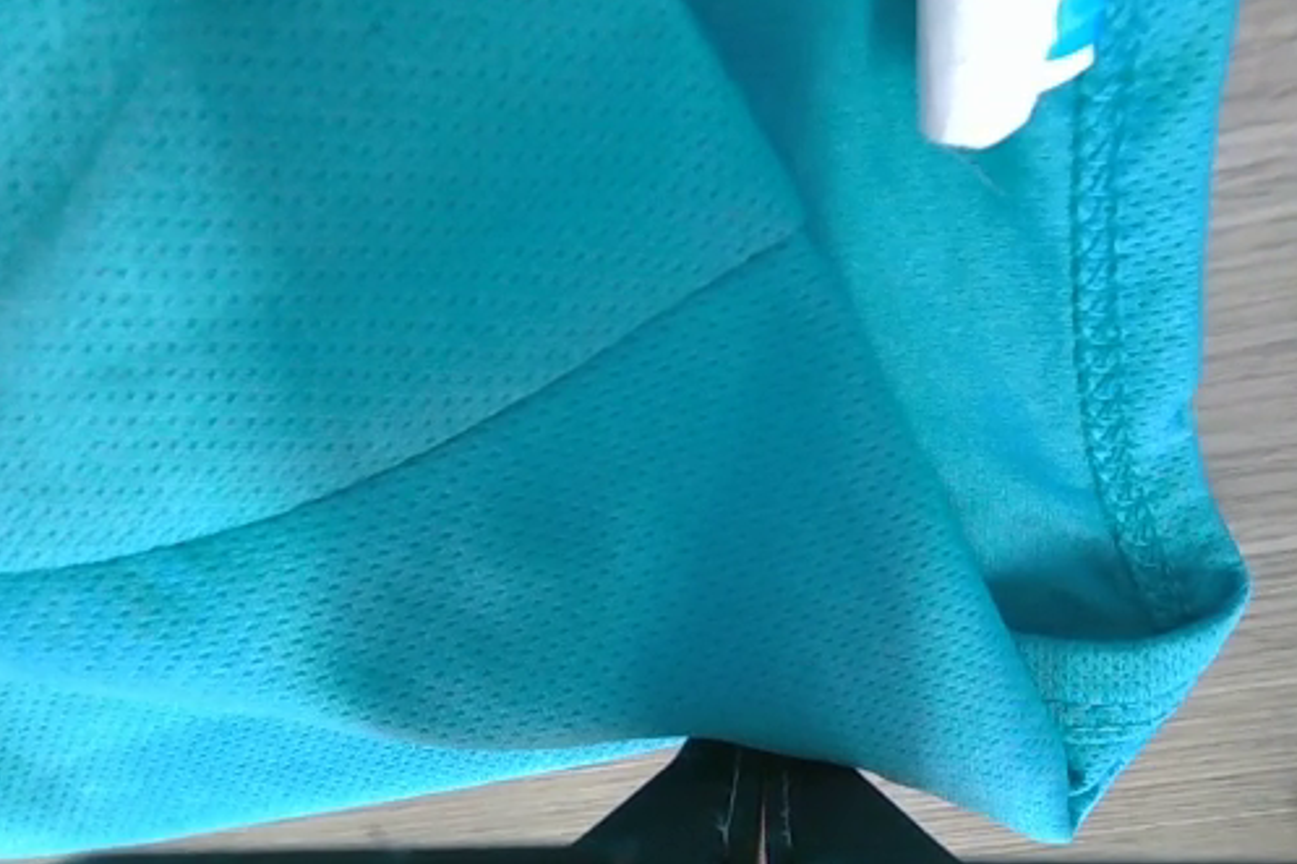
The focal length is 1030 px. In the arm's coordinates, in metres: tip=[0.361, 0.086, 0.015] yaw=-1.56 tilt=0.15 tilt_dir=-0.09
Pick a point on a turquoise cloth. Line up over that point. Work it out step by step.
Turquoise cloth: pixel (494, 366)
Spot straight below the gripper: (765, 704)
Offset right in the image ≈ -0.024 m
Offset up in the image ≈ 0.064 m
Image right, in the arm's axes = (cos(yaw), sin(yaw)) = (cos(-1.56), sin(-1.56)) = (0.011, -1.000)
Image up, in the arm's axes = (-sin(yaw), cos(yaw)) = (1.000, 0.011)
Move = offset right × image right + offset up × image up = -0.024 × (0.011, -1.000) + 0.064 × (1.000, 0.011) = (0.064, 0.025) m
New position = tip + move = (0.361, 0.086) + (0.064, 0.025) = (0.425, 0.111) m
Distance to move = √(0.064² + 0.025²) = 0.069 m
Already lined up (within 0.02 m)? 0.069 ≥ 0.02, so no
